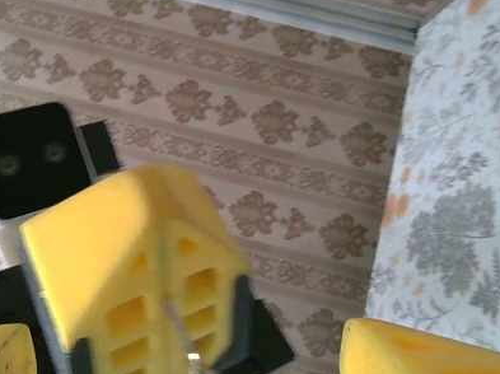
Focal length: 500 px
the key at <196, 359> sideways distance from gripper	Right 0.3 cm
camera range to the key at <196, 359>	12.8 cm
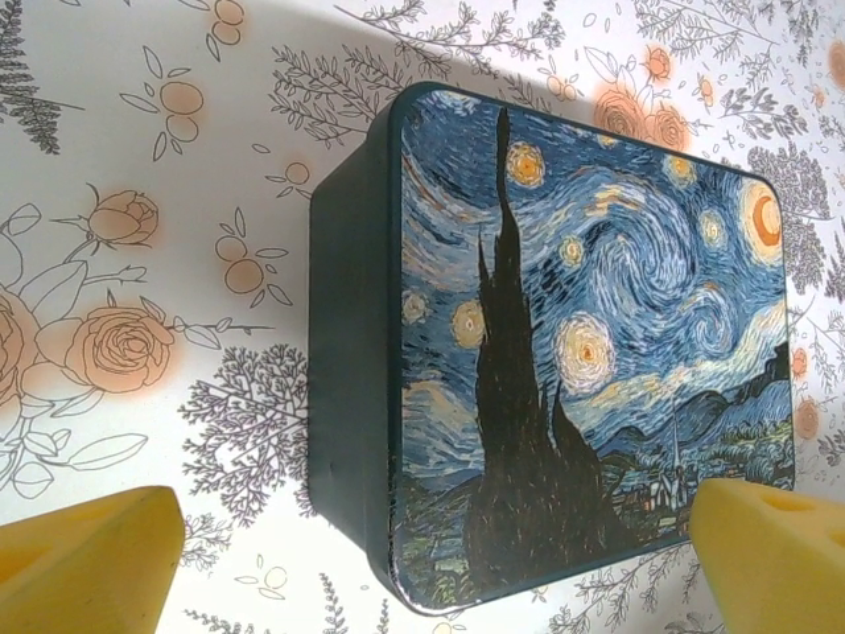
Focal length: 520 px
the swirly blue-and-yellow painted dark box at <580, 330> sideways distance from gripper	Right 4.1 cm
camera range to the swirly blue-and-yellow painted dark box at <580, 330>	14.5 cm
